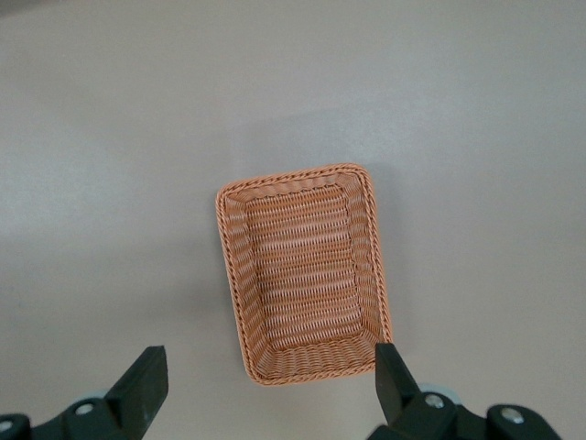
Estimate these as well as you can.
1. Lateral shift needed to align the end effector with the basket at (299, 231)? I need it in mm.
Around 23mm right.
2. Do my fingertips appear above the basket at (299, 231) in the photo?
No.
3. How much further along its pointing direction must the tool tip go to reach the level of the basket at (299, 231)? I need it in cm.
Around 44.4cm to go.
